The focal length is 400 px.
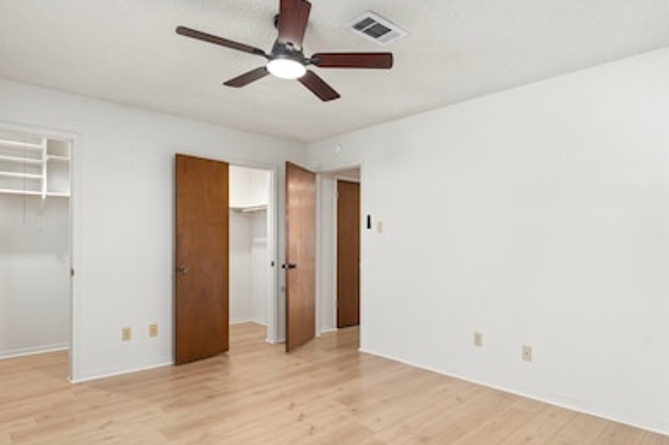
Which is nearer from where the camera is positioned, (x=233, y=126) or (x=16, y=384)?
(x=16, y=384)

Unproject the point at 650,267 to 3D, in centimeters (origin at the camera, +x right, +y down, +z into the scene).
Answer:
(205, 30, 259)

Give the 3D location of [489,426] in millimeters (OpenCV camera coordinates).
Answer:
(1021, 1351, 2597)

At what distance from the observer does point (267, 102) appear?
3.68 m

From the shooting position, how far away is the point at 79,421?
2.68 metres

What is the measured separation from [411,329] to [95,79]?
349cm

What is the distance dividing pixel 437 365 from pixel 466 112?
232 cm

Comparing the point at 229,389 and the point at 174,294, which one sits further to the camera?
the point at 174,294

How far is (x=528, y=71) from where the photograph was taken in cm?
298

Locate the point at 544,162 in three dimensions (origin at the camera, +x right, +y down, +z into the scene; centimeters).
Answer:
(161, -45, 311)

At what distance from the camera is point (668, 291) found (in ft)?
8.24

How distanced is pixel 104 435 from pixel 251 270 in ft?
12.1

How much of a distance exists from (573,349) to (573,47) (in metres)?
2.07

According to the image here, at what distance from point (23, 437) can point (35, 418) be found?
11.3 inches

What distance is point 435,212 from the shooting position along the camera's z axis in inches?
149

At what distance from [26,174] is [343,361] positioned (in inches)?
151

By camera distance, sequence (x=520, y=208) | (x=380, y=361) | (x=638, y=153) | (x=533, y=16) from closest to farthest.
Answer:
(x=533, y=16) → (x=638, y=153) → (x=520, y=208) → (x=380, y=361)

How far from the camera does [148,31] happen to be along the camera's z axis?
8.13ft

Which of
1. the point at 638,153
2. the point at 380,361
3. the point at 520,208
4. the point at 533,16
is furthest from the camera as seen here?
the point at 380,361

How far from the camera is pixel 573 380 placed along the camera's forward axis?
9.40 feet

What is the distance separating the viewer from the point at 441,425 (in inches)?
103

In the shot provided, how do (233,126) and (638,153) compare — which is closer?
(638,153)

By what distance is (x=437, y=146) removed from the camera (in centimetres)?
383
